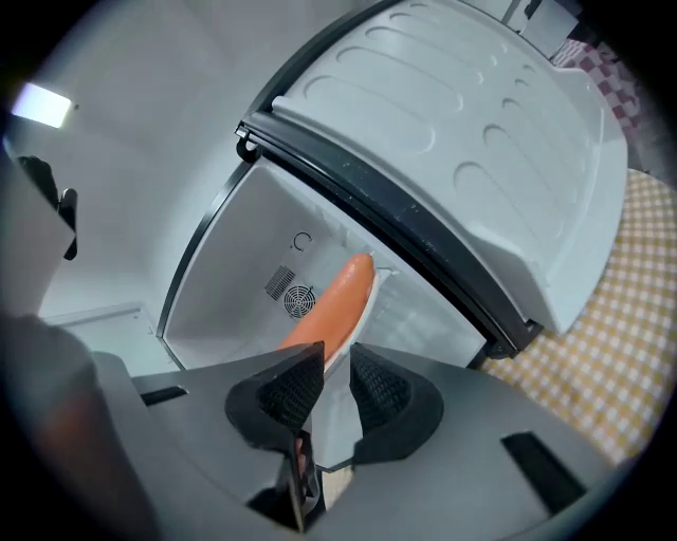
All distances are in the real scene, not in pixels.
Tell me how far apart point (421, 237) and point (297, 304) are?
1.093 ft

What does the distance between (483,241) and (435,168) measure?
6.9cm

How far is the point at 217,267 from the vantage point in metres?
0.244

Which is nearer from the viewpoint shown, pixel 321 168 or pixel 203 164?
pixel 321 168

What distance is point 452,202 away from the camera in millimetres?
106

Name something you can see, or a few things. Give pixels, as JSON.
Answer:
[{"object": "food", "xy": [332, 313]}, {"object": "plate", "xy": [368, 305]}]

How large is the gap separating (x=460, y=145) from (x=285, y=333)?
0.481 meters

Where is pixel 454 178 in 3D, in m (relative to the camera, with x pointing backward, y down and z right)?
(-0.104, -0.074, 0.094)

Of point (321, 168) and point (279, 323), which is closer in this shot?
point (321, 168)

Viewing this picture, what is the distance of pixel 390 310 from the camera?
384mm

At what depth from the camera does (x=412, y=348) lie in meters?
0.301

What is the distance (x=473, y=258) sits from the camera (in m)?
0.116

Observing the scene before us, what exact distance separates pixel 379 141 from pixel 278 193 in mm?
191

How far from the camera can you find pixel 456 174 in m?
0.103

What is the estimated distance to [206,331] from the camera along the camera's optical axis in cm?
28.8

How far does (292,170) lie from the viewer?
0.181m

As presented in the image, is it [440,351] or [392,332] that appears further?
[392,332]

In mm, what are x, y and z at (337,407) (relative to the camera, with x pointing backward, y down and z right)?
(-337, 361, -2)
